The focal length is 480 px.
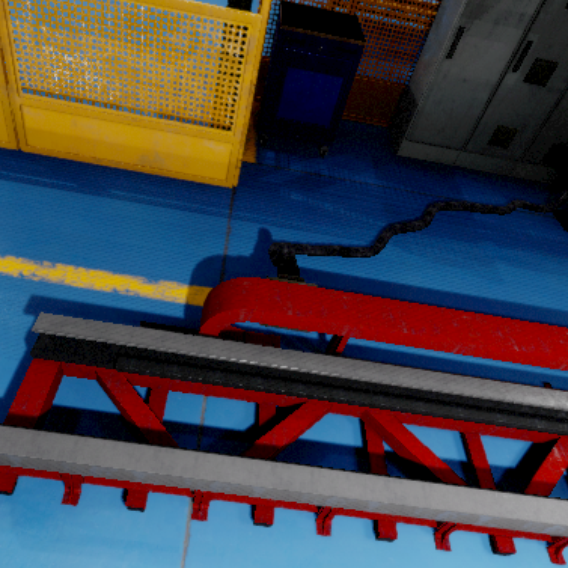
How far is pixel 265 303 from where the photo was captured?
2.75 m

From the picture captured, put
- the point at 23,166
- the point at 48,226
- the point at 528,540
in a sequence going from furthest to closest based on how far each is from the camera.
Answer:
the point at 23,166 > the point at 48,226 > the point at 528,540

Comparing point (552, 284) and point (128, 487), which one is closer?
point (128, 487)

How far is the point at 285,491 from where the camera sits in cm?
226

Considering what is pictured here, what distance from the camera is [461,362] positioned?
363 centimetres

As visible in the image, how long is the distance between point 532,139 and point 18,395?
5.74 m

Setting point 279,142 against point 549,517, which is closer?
point 549,517

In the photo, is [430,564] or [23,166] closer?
[430,564]

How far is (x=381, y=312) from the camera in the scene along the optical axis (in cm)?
291

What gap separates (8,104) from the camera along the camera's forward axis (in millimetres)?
3969

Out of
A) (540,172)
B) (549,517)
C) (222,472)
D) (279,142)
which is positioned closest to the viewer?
(222,472)

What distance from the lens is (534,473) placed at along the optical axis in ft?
9.62

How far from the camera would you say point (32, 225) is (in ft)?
11.9

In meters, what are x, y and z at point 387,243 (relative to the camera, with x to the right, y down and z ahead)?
(0.93, -0.37, 4.49)

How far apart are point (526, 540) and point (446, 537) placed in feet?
1.59

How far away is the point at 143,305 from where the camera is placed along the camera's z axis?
10.9 feet

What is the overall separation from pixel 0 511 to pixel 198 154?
318 cm

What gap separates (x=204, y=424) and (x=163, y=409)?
0.26 metres

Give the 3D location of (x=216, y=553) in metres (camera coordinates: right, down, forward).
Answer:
(-0.34, 1.32, 2.32)

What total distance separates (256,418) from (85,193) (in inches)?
98.3

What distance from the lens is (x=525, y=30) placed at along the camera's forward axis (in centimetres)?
491

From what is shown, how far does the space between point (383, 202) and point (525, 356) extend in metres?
2.40

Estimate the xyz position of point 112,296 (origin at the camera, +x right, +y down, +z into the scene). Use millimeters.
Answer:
(-1221, 87, 3309)
